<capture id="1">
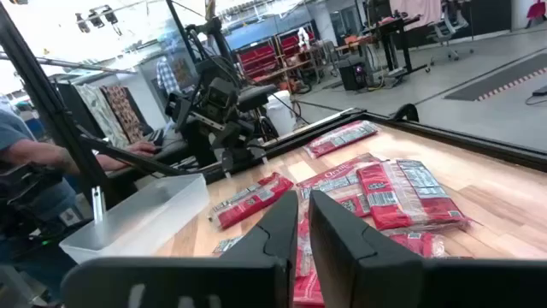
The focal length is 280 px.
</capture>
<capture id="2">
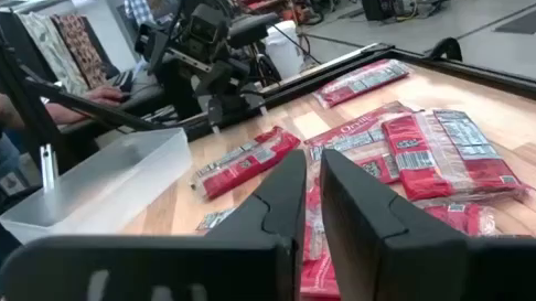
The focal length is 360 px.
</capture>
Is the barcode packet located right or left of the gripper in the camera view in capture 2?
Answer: Right
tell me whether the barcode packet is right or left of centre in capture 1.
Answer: Right
